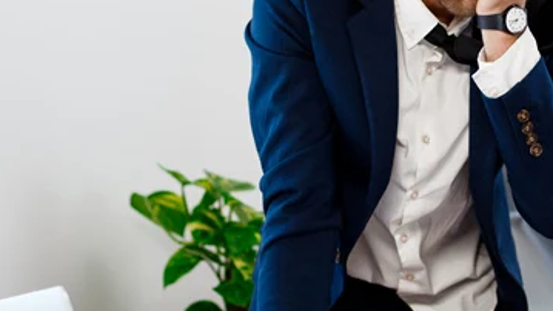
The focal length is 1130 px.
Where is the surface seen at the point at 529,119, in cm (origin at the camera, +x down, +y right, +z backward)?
(-4, 31, -136)

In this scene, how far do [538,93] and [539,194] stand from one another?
0.14 meters

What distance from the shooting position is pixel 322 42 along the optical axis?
1.45 meters

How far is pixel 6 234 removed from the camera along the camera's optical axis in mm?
2300

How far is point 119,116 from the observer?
2.74 meters

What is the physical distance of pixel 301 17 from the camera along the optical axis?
4.88 ft

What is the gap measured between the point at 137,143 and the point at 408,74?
1391 mm

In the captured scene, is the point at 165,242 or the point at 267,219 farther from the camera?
the point at 165,242

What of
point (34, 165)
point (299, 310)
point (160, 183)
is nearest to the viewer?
point (299, 310)

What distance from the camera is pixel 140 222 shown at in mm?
2749

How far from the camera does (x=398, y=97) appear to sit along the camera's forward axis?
145 centimetres

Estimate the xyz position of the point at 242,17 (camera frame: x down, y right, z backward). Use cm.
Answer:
(-37, -9, -304)

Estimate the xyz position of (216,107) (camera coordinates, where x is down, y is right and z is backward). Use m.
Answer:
(-0.13, -0.16, -3.02)

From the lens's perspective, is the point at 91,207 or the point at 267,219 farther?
the point at 91,207

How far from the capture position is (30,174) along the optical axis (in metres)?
2.39

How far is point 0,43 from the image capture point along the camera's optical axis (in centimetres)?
235

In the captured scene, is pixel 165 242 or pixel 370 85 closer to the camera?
pixel 370 85

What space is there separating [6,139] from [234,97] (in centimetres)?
82

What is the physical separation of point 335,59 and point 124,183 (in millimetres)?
1346

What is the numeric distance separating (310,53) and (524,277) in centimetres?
124

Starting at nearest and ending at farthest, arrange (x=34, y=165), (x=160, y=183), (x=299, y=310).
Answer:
(x=299, y=310)
(x=34, y=165)
(x=160, y=183)

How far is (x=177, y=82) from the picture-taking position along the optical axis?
2.98m

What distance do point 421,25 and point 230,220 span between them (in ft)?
3.35
